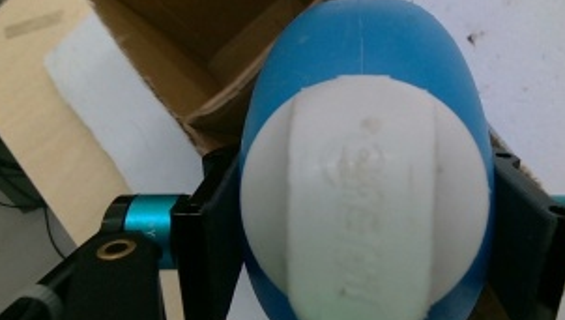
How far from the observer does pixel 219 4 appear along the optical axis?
11.43 inches

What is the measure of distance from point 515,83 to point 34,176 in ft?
1.393

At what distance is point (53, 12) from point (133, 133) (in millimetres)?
155

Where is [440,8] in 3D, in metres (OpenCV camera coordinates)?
(0.126, -0.121, 0.312)

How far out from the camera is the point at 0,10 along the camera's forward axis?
0.424 m

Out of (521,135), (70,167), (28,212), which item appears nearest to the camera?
(521,135)

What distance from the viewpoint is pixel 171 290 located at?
0.352 m

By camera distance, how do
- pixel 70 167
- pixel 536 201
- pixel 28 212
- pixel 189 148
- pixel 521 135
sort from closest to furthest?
pixel 536 201 < pixel 521 135 < pixel 189 148 < pixel 70 167 < pixel 28 212

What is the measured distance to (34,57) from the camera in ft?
1.340

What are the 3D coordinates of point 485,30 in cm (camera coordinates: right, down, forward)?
(15.9, -10.1, 30.4)

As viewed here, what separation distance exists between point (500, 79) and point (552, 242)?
0.894ft

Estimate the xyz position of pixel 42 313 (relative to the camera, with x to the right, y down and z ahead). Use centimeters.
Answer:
(-3.9, 2.5, 6.9)

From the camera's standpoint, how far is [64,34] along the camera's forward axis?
0.404 metres

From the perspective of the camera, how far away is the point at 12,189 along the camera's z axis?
3.580ft

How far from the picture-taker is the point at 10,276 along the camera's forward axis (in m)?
1.082

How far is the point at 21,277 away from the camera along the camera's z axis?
1076 mm

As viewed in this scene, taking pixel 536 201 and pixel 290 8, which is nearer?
pixel 536 201

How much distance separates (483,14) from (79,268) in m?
0.332

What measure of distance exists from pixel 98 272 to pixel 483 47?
12.59 inches

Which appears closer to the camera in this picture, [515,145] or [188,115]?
[188,115]

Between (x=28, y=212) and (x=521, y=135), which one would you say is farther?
(x=28, y=212)

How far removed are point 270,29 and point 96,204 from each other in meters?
0.219

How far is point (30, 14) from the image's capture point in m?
0.415
